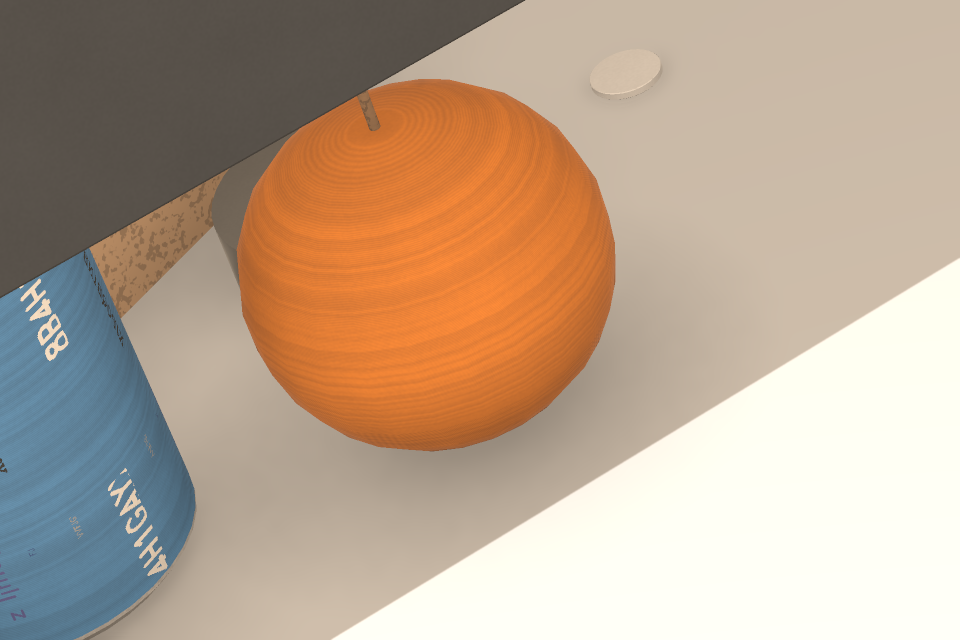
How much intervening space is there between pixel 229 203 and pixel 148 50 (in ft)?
0.800

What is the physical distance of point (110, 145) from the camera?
66.0cm

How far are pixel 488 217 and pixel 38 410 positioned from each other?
4.02 inches

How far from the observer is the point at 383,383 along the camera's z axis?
0.791 m

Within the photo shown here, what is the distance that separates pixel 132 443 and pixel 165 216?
121 mm

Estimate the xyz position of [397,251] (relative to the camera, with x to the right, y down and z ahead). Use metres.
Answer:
(-0.017, -0.014, 0.782)

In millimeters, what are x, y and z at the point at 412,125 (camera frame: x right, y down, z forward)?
(-14, -41, 797)

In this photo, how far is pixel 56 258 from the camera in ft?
2.181

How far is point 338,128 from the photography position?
0.805m

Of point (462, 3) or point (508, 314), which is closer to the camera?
point (462, 3)

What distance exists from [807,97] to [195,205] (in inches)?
6.00

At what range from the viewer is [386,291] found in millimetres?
782

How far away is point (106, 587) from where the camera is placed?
80.8cm

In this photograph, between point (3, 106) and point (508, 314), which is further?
point (508, 314)

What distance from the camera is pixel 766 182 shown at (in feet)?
2.874

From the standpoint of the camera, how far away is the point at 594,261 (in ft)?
2.634

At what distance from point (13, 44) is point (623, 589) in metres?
0.204

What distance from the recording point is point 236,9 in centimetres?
66.1

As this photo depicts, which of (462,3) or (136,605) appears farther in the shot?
(136,605)

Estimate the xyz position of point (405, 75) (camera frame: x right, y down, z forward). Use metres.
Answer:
(-0.019, -0.062, 0.956)

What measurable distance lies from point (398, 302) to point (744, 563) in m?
0.090
